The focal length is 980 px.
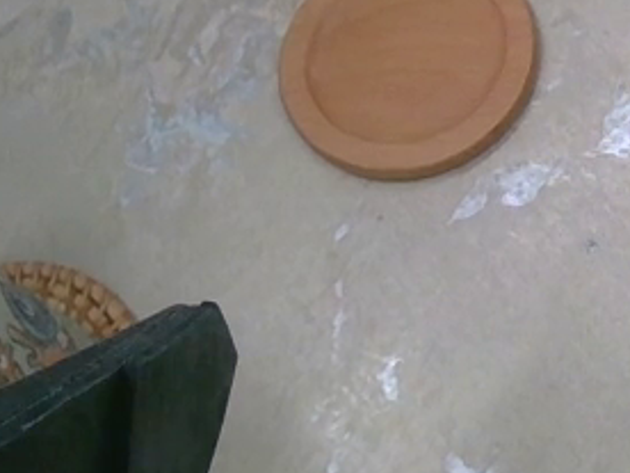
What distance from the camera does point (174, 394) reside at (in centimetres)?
14.1

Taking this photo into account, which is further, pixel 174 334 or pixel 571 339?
pixel 571 339

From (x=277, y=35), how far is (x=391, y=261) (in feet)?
0.326

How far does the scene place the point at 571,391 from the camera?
286 millimetres

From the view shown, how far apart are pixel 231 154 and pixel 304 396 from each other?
9.0 centimetres

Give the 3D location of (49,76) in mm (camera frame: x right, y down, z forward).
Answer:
(-94, -59, 391)

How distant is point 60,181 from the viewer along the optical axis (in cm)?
37.3

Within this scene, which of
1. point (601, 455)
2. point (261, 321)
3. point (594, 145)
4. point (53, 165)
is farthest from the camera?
point (53, 165)

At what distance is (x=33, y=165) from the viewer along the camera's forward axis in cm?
37.9

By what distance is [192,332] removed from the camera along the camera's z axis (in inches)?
5.76

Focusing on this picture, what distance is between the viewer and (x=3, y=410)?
0.113m

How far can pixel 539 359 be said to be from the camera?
292 millimetres

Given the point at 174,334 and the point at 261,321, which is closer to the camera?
the point at 174,334

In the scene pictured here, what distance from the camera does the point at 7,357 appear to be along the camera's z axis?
0.275 metres

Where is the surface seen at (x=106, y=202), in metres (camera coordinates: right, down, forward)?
(-0.068, -0.012, 0.364)

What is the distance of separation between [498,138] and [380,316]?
2.73 inches

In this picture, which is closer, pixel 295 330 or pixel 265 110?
pixel 295 330

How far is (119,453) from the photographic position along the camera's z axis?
0.412 ft

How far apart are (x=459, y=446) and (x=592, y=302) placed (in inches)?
2.28

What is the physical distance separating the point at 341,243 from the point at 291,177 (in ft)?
0.102

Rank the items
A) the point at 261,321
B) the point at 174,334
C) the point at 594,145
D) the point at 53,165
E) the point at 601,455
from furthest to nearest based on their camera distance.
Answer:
the point at 53,165
the point at 261,321
the point at 594,145
the point at 601,455
the point at 174,334

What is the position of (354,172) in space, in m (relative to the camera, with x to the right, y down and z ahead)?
(0.014, -0.021, 0.333)

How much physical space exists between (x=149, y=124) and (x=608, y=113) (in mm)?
162
